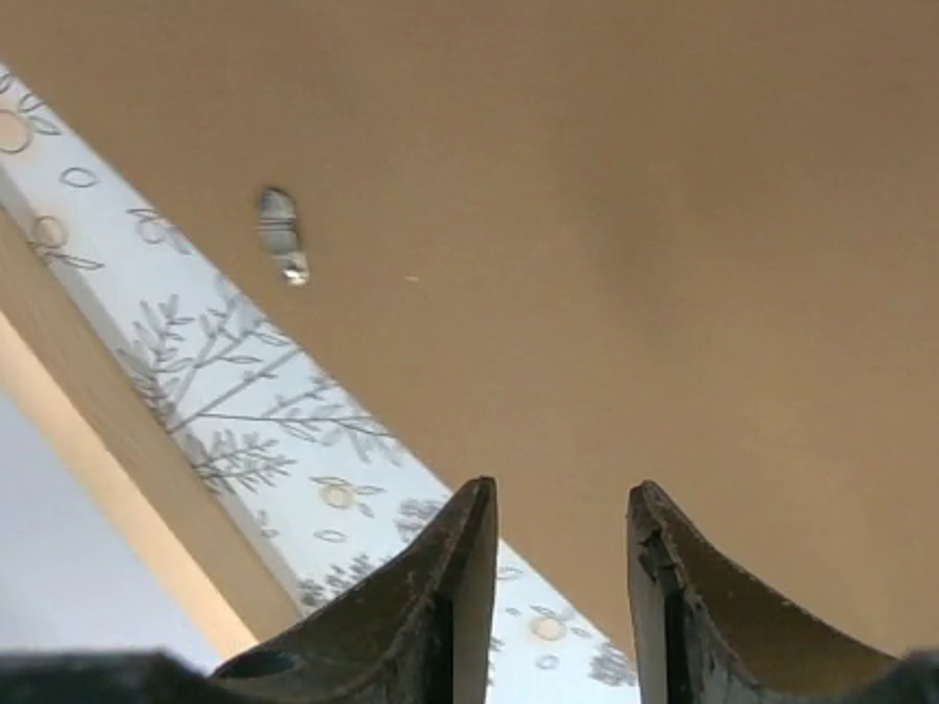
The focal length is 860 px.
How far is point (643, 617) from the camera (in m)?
0.117
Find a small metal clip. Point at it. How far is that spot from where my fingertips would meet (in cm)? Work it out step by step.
Where the fingertips would meet: pixel (559, 503), depth ~ 14.9 cm
Small metal clip: pixel (282, 245), depth ~ 20.1 cm
Ahead = object depth - fingertip depth = 20.1 - 14.9 = 5.2 cm
Right of the fingertips ~ -6.6 cm
Down from the fingertips ~ -5.5 cm
Straight-line distance = sqrt(ahead**2 + right**2 + down**2) = sqrt(5.2**2 + (-6.6)**2 + (-5.5)**2) = 10.0 cm
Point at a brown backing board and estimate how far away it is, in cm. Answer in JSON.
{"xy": [828, 203], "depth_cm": 18.4}
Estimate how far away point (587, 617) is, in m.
0.247
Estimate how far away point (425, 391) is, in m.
0.216
